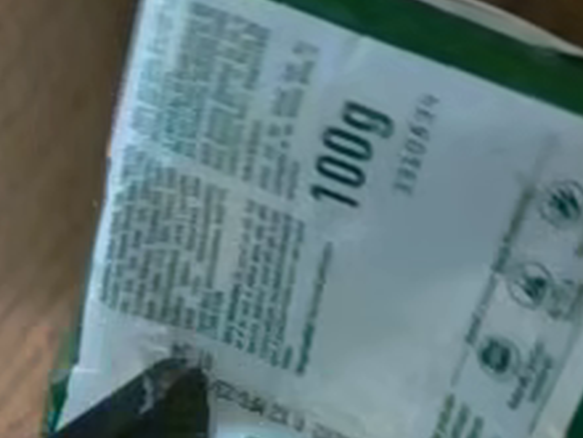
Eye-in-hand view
Operator: Please tell me the depth of pixel <104, 118> as seen from the camera. I need it in inches. A rough figure will do. Write numbers in words.
Robot: five inches
Operator: In three-dimensional space, how far apart are pixel <329, 415> and pixel <104, 118>? I need it in inches. A rough figure will do. Write numbers in words.
Robot: two inches
Operator: When you look at this photo, can you tell me which of the two, pixel <404, 303> or pixel <1, 288>, is positioned farther away from the camera that took it?
Robot: pixel <1, 288>
Operator: Tell me the distance from the viewpoint to pixel <473, 59>. I need it in inches. A rough figure will do. Write numbers in words.
Robot: three inches
Operator: Distance of pixel <162, 41> from the lens? I need it in inches. A rough figure will do. Write numbers in words.
Robot: three inches
Operator: How much distance separates the camera from pixel <329, 415>? I need it in inches. A rough figure will do. Write numbers in words.
Robot: four inches
